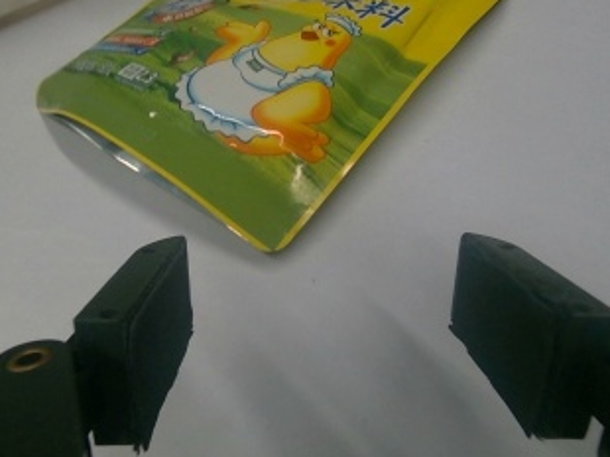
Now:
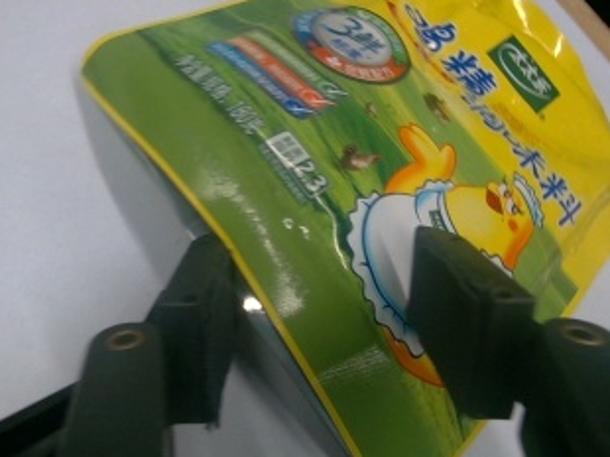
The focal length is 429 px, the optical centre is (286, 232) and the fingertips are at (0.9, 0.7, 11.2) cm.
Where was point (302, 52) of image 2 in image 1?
[146, 24]
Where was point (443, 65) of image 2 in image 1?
out of view
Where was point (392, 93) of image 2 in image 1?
[211, 14]
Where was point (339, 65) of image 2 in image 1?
[171, 18]
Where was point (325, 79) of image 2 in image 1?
[160, 29]
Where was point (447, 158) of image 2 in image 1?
[261, 28]
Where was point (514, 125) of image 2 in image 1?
out of view
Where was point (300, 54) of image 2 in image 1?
[144, 25]
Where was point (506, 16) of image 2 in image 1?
out of view
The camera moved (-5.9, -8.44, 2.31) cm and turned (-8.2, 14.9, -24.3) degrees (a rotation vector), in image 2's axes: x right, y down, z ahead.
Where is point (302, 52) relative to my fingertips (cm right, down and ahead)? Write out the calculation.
Same point in image 1: (146, 24)
Lens distortion: small
With the camera's turn undone = (146, 24) rotated by (8.2, -14.9, 24.3) degrees = (130, -160)
Shift in y = -160 - 52 = -212 px
Pixels from centre = -160 - 232 = -392 px
Depth = (focal length · move down - pixels from centre · move ahead) / shift = (429 · (-8.44) - (-392) · 2.31) / (-212) = (-3620.76 - (-905.52)) / (-212) = -2715.24 / (-212) = 12.8 cm
Right of the camera = (x - centre x) · depth / focal length = (302 - 286) · 12.8 / 429 = 0.5 cm
Down from the camera = (y - centre y) · depth / focal length = (52 - 232) · 12.8 / 429 = -5.4 cm
Offset = (right, down, depth) - fingertips = (0.5, -5.4, 12.8) - (0.9, 0.7, 11.2) = (-0.4, -6.1, 1.6) cm
Would closing now pinch that exact spot? no
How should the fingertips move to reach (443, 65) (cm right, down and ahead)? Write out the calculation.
Same point in image 1: out of view, so can't triangulate
Depth ≈ 16.2 cm
Right of the camera = (x - centre x) · depth / focal length = (443 - 286) · 16.2 / 429 = 5.9 cm
Down from the camera = (y - centre y) · depth / focal length = (65 - 232) · 16.2 / 429 = -6.3 cm
Offset = (right, down, depth) - fingertips = (5.9, -6.3, 16.2) - (0.9, 0.7, 11.2) = (5.0, -7.0, 5.0) cm
Would closing now pinch that exact spot? no
